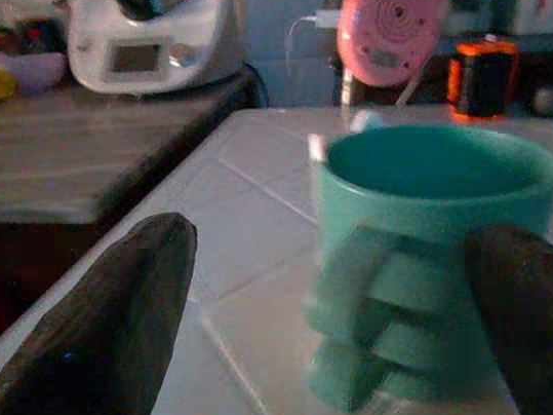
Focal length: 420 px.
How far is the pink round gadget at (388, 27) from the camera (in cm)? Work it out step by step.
Real size ≈ 12.9 cm
Opposite edges: (339, 27), (439, 27)
Size in the image = 439 - 339 = 100 px
Depth = focal length * real size / size in the image = 420 * 12.9 / 100 = 54.2 cm
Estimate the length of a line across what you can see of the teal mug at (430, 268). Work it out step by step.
Real size ≈ 11.2 cm
Opposite edges: (419, 399), (443, 126)
Size in the image = sqrt((443 - 419)^2 + (399 - 126)^2) = 274 px
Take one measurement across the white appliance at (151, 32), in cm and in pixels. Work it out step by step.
Real size ≈ 30.3 cm
Opposite edges: (69, 32), (239, 32)
Size in the image = 239 - 69 = 170 px
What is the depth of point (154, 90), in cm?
68.0
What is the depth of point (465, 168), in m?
0.180
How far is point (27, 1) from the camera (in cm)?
96.5
